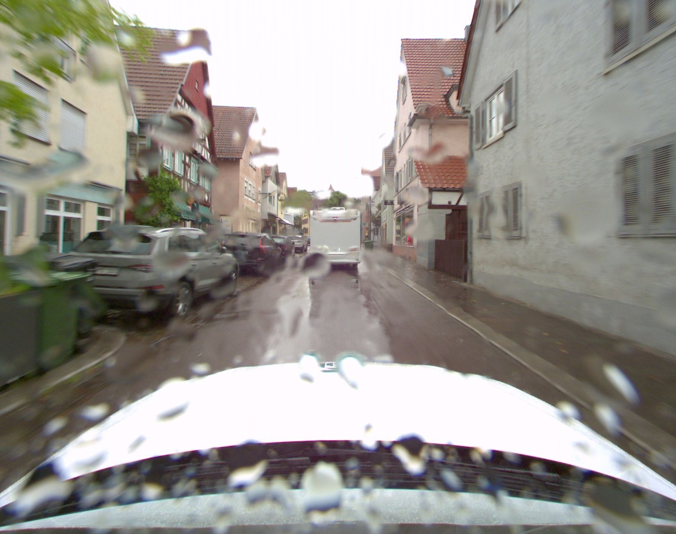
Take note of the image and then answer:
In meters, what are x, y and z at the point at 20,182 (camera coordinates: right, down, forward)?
(-7.72, -2.02, 7.92)

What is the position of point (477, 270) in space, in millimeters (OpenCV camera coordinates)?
(3923, 55, 9848)

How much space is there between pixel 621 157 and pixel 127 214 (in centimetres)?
1558

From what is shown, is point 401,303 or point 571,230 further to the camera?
point 401,303

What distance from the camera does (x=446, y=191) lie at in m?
14.9

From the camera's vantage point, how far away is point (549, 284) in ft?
21.8

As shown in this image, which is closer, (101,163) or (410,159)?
(101,163)

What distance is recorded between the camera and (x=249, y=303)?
769cm

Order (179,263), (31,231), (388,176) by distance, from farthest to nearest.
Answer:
(388,176) > (31,231) > (179,263)

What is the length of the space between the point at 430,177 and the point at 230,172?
17.1 meters

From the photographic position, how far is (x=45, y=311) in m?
3.65

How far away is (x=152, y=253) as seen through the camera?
5.28 metres

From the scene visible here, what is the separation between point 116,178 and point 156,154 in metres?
2.07

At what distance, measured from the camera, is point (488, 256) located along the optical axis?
363 inches

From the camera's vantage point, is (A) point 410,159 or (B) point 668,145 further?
(A) point 410,159

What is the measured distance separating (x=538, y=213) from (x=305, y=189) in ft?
105

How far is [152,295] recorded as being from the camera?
5450 millimetres

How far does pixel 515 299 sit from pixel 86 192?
41.5 feet

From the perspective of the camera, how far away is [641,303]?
4734 millimetres

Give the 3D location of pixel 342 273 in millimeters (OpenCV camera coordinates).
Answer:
(157, 226, 14660)

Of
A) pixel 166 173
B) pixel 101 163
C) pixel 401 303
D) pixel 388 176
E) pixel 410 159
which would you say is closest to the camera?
pixel 401 303

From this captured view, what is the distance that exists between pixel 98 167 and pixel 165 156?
4.20m

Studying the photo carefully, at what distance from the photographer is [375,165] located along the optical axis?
7223cm
